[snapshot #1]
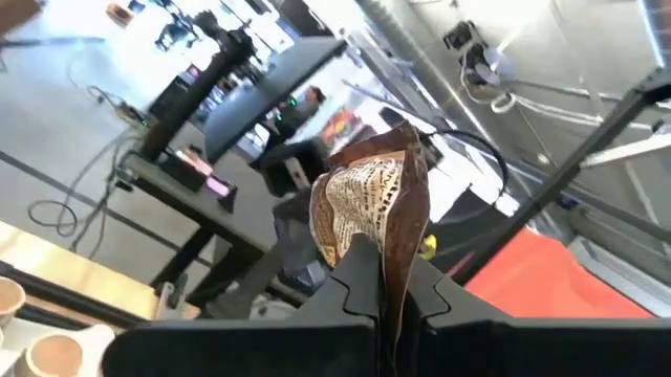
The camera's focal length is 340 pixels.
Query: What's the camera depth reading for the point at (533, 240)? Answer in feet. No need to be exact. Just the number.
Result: 8
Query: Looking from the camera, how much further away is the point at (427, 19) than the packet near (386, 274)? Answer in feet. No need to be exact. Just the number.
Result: 14
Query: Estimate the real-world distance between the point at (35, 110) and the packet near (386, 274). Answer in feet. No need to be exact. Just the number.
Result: 10
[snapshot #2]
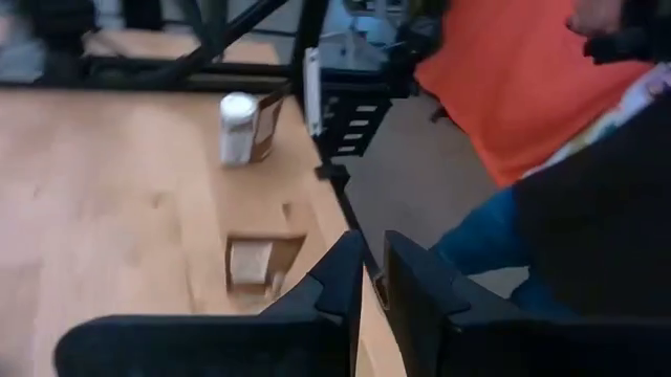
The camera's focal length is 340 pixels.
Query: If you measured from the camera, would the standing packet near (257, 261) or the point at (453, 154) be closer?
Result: standing packet near (257, 261)
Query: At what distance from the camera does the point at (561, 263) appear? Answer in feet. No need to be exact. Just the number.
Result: 2
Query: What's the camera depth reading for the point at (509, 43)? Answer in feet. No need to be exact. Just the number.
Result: 6
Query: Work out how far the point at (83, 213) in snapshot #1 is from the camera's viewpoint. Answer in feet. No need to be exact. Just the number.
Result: 6
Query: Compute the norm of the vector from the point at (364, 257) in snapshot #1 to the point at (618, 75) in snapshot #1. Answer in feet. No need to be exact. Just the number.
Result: 12
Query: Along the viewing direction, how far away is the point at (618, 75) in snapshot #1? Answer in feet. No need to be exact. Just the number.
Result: 9
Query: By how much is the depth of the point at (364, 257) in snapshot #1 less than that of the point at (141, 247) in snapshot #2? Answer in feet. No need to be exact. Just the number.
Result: 1
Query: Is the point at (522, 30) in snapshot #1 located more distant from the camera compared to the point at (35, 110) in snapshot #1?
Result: Yes
